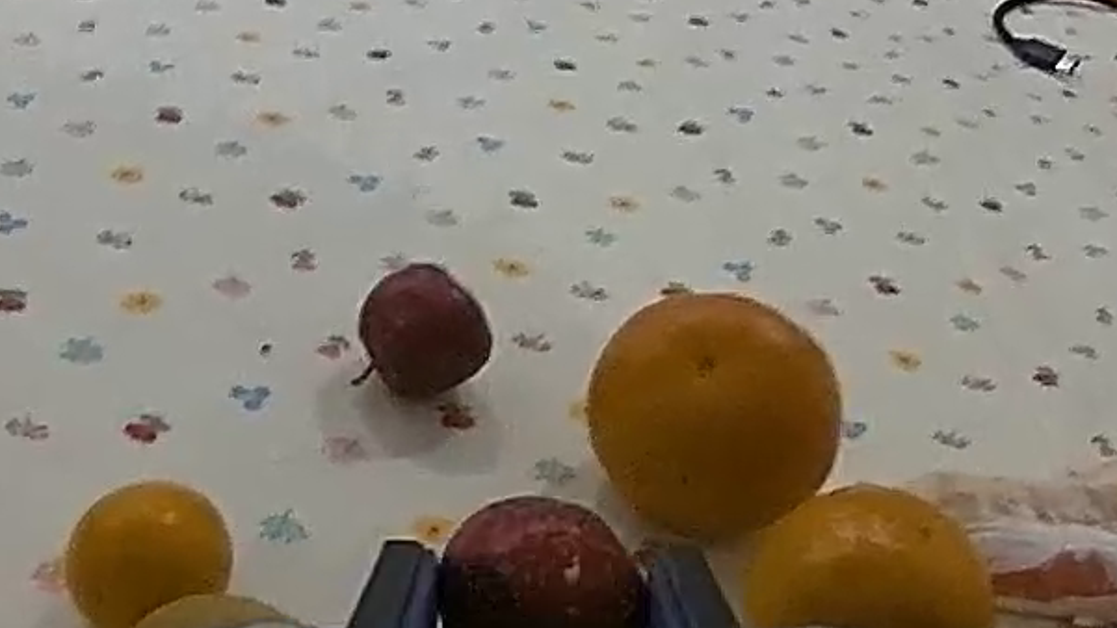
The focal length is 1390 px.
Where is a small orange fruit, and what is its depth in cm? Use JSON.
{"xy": [714, 415], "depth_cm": 22.1}
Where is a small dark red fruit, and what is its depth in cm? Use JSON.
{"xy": [539, 582], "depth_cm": 14.1}
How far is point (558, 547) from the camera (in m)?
0.144
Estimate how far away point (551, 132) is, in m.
0.363
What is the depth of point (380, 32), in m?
0.398
